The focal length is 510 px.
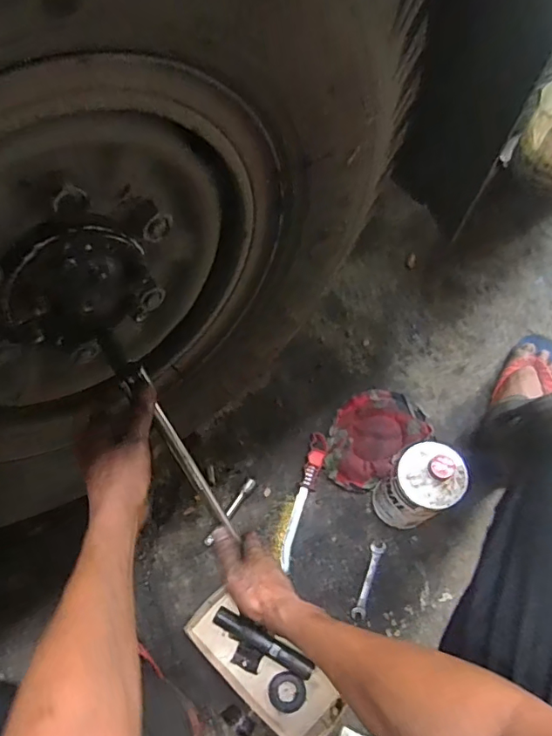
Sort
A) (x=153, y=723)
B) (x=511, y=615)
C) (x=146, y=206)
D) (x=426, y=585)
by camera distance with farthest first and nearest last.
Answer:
(x=426, y=585) > (x=153, y=723) > (x=146, y=206) > (x=511, y=615)

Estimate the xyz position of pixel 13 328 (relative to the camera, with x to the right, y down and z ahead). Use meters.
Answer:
(-0.232, -0.034, 0.451)

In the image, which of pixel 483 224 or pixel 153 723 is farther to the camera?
pixel 483 224

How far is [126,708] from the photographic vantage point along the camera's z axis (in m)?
0.295

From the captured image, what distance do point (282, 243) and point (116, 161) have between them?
0.198 m

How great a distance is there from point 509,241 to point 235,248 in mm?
670

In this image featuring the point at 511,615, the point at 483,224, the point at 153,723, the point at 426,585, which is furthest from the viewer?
the point at 483,224

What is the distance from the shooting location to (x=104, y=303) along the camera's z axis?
480 mm

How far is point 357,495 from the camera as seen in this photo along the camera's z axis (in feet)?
2.629

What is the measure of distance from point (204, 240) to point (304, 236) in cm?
10.5

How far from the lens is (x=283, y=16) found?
35.4 centimetres

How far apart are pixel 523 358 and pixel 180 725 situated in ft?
2.471

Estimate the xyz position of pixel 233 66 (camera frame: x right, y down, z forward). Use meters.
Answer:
(-0.029, -0.195, 0.366)

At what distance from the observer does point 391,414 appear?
85.2 cm

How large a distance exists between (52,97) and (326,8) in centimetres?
18.5

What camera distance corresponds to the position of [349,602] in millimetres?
730

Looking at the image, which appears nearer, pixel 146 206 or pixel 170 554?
pixel 146 206

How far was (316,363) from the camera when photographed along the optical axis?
902mm

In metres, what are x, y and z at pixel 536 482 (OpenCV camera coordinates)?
(0.199, 0.089, 0.392)

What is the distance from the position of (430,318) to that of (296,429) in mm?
321

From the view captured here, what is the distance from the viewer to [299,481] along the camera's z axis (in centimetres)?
80.2

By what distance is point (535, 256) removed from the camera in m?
1.007

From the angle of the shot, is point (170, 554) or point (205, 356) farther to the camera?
point (170, 554)
